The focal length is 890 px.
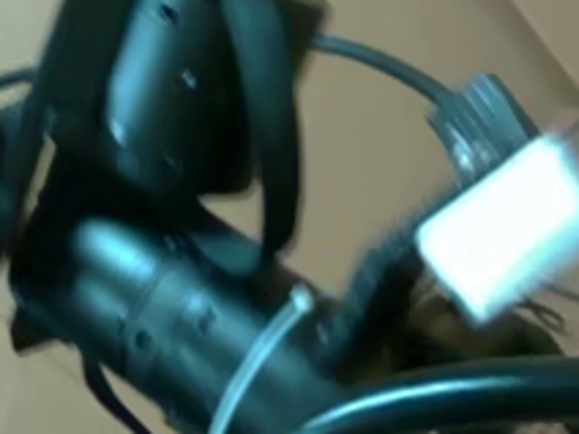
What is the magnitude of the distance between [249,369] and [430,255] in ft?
0.189

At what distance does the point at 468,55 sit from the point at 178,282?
2.708 ft

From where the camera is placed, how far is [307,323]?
0.782ft

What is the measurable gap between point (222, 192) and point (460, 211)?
0.072 m

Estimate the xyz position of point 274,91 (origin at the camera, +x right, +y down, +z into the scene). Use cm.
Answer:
(-0.5, -3.2, 23.7)

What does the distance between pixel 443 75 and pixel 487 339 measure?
78.7 cm

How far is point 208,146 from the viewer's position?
0.242 metres

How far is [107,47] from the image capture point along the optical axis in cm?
23.9

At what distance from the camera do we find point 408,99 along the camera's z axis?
1.006 meters

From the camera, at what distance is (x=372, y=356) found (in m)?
0.231

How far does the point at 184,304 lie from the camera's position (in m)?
0.245

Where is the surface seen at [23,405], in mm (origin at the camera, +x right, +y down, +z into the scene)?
(-293, 207, 939)

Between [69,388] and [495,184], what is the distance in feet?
2.699

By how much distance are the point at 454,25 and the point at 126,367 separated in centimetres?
82.6

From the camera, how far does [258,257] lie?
0.836 ft

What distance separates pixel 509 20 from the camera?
1024mm

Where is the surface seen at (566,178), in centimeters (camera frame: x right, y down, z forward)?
(5.9, -0.8, 20.1)

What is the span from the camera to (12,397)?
0.934m
